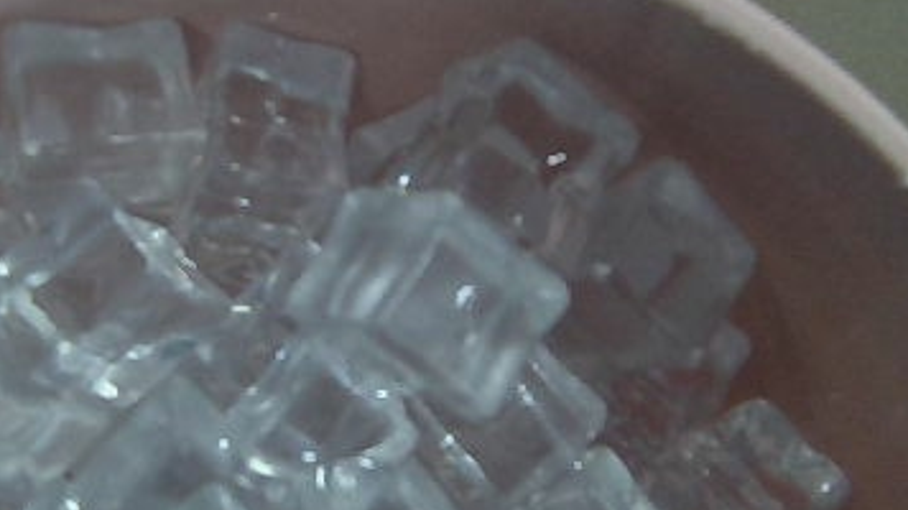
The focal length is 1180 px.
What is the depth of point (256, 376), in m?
0.153
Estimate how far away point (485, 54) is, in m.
0.149
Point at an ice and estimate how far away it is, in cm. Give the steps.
Pixel: (414, 269)
Edges: (330, 229), (529, 354)
Size in pixels = √((529 - 330)² + (354 - 229)²) = 235 px
Real size ≈ 2.9 cm
Depth = focal length × real size / size in pixels = 1180 × 2.9 / 235 = 14.6 cm
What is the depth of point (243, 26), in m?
0.161
